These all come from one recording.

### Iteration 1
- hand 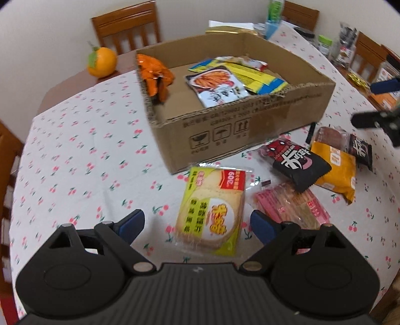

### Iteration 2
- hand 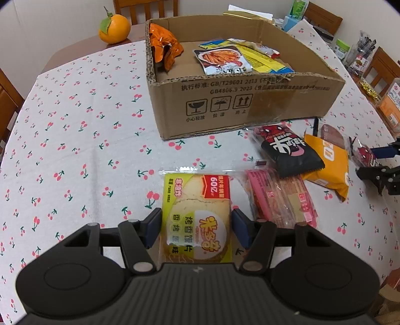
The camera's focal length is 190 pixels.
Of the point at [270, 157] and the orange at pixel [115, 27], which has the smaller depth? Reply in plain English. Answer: In the depth comparison of the point at [270, 157] and the orange at pixel [115, 27], the closer one is the point at [270, 157].
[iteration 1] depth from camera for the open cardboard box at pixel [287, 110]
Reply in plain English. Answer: The distance between the camera and the open cardboard box at pixel [287, 110] comes out to 19.2 centimetres.
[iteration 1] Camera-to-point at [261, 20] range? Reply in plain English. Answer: The camera depth at the point at [261, 20] is 107.5 centimetres.
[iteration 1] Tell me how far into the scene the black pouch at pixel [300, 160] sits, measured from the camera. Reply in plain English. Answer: The distance from the camera to the black pouch at pixel [300, 160] is 17.4 centimetres.
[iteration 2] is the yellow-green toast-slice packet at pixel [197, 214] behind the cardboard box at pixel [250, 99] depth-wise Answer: no
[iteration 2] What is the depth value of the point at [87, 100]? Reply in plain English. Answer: From the lens, the point at [87, 100] is about 23.7 centimetres away.
